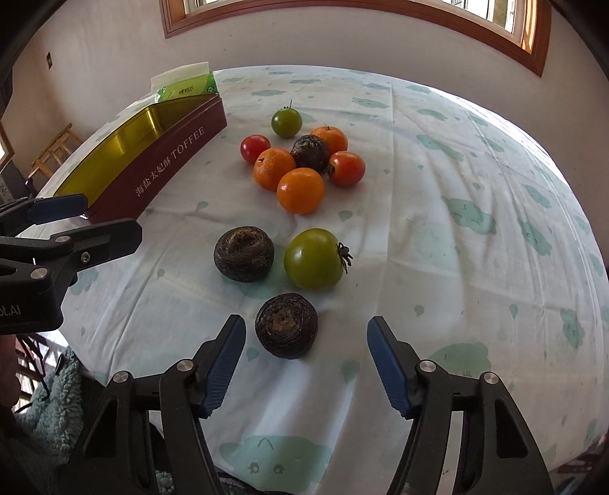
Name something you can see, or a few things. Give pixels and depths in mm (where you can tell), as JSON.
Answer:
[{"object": "tablecloth", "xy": [438, 213], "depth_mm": 185}, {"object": "small red tomato", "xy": [254, 148], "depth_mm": 207}, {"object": "large green tomato", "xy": [313, 258], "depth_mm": 128}, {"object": "dark brown water chestnut", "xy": [287, 324]}, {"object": "small green tomato", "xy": [287, 121], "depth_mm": 229}]

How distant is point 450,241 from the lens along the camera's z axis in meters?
0.168

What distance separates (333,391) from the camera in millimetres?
116

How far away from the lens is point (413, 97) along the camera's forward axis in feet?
1.197

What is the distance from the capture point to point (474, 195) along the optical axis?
20.1 centimetres

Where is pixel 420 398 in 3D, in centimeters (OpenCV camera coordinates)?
(3.8, 4.7, 6.1)

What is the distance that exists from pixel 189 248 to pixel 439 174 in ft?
0.850

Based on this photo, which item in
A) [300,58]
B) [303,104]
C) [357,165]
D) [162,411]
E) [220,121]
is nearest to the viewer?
[162,411]

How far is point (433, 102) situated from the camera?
36.0 cm

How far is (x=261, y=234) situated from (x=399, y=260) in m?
0.098

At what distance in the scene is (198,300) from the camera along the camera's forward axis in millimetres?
147

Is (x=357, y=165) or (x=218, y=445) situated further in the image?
(x=357, y=165)

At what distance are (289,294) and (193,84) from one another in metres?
0.486

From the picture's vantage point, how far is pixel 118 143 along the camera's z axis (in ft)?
0.842

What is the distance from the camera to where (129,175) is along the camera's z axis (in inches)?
6.50

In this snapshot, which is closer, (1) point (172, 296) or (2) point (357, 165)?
(1) point (172, 296)

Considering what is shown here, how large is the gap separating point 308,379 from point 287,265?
0.222 ft

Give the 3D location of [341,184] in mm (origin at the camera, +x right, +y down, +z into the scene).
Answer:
(31, -63, 192)
